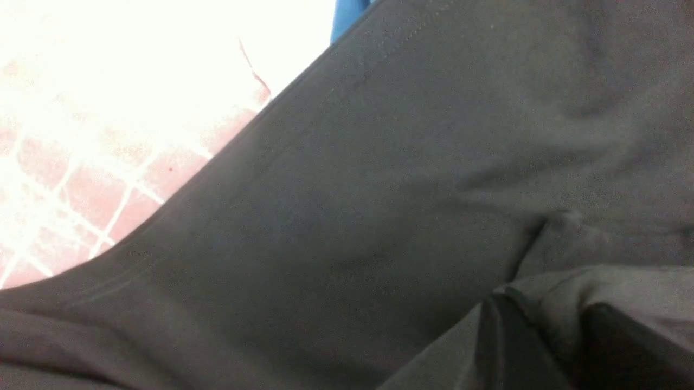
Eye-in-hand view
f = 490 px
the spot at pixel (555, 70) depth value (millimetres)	250
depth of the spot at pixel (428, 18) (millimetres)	266
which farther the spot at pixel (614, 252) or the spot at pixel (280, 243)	spot at pixel (280, 243)
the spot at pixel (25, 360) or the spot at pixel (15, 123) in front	spot at pixel (25, 360)
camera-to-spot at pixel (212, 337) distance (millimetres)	283
